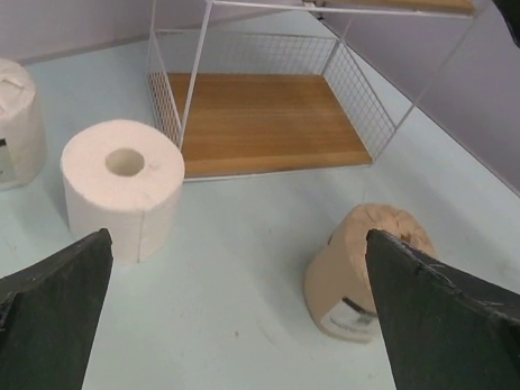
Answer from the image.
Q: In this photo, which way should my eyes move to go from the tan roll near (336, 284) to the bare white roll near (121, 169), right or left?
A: Left.
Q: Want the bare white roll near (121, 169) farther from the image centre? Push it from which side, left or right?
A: Right.
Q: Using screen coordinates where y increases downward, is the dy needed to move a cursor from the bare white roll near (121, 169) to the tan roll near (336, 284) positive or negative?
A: Positive.
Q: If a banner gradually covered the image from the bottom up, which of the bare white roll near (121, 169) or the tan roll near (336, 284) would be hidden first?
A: The tan roll.
